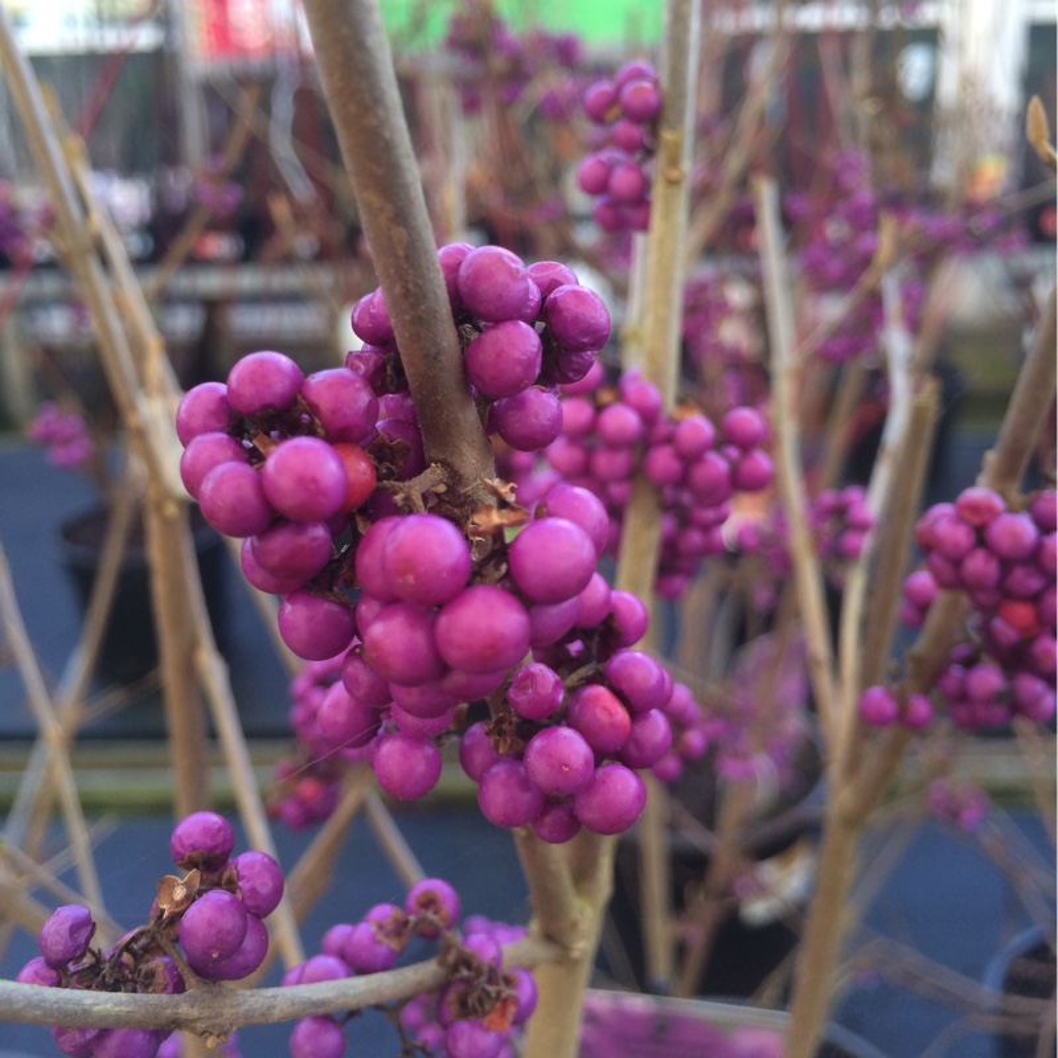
**Question:** Depth to the berry cluster at 370,430, please. In mm, please. No need to be exact.
**Answer:** 80 mm

